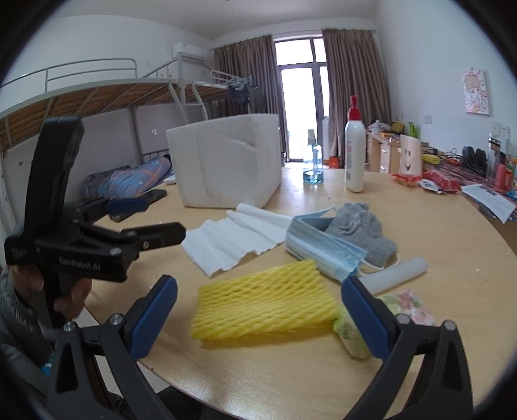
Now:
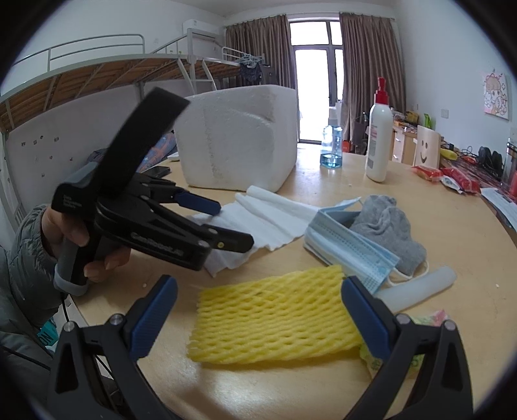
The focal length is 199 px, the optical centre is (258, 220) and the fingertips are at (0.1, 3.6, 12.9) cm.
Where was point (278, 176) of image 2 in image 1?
[263, 194]
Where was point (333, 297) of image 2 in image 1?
[307, 284]
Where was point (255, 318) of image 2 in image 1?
[243, 303]
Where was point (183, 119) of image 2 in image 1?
[178, 145]
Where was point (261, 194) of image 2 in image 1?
[249, 209]
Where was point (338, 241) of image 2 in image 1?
[311, 242]
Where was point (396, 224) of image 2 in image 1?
[367, 225]
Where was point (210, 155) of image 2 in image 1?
[203, 178]
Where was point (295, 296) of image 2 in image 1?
[275, 285]
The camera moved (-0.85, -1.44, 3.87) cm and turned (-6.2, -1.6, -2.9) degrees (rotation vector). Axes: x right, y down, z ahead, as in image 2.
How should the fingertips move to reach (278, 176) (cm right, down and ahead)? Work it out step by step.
Same point in image 1: (263, 194)
Lens distortion: small
With the camera's turn undone = (263, 194) rotated by (6.2, 1.6, 2.9) degrees = (271, 172)
Disparity in x = 271 - 278 = -7 px, too small to triangulate
Depth ~ 29.0 cm
Right of the camera = (x - centre x) * depth / focal length = (278 - 258) * 29.0 / 199 = 2.9 cm
Down from the camera = (y - centre y) * depth / focal length = (176 - 220) * 29.0 / 199 = -6.4 cm
Offset = (right, down, depth) - fingertips = (2.9, -6.4, 29.0) - (0.1, 3.6, 12.9) = (2.8, -10.0, 16.1) cm
Would closing now pinch that exact spot? no
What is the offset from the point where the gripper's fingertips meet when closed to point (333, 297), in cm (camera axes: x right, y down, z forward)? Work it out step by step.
Same point in image 1: (307, 284)
Lens distortion: too large to triangulate
Depth ~ 12.1 cm
Right of the camera ~ 5.1 cm
Down from the camera ~ 5.3 cm
Offset = (right, down, depth) - fingertips = (5.1, 5.3, 12.1) - (0.1, 3.6, 12.9) = (5.0, 1.7, -0.8) cm
Would closing now pinch that exact spot? no
